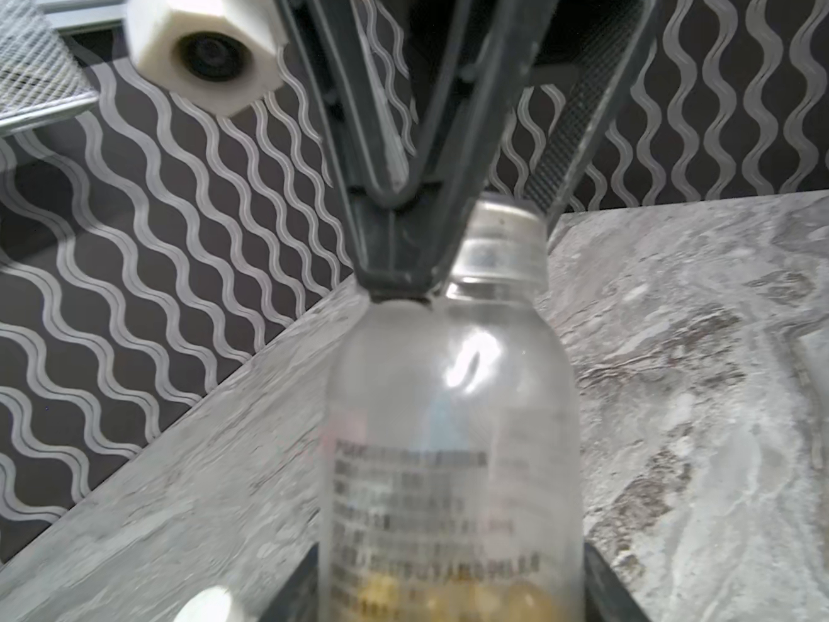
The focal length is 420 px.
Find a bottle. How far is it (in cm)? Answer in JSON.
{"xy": [450, 546], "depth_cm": 6.4}
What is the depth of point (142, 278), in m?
0.514
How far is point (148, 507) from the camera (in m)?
0.394
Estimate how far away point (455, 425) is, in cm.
6.7
